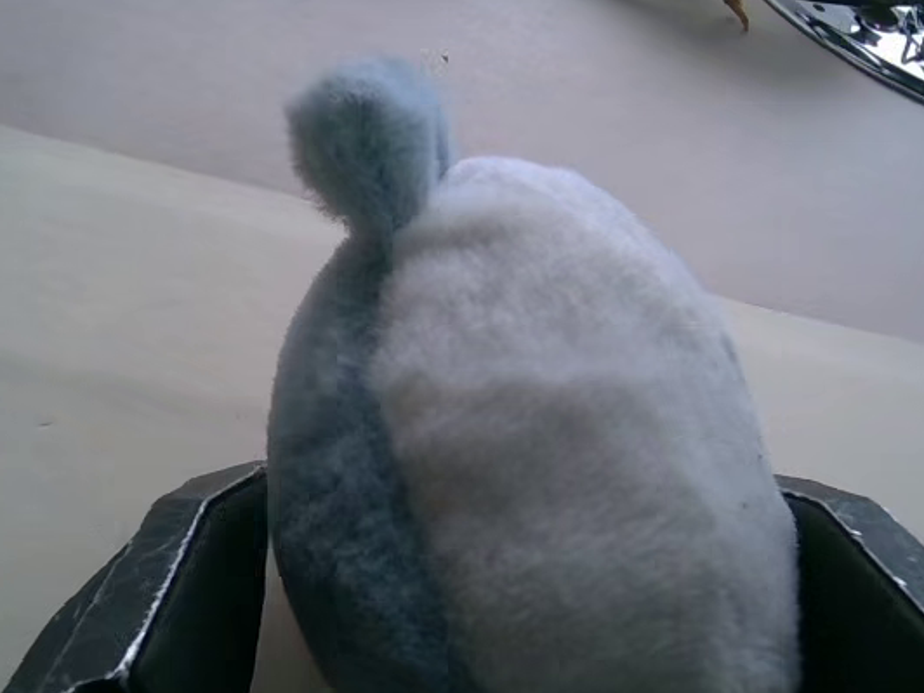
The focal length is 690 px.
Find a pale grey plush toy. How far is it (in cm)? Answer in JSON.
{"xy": [535, 480], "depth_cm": 6.8}
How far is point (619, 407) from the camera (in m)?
0.070
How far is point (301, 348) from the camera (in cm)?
8.2
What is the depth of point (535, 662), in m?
0.067
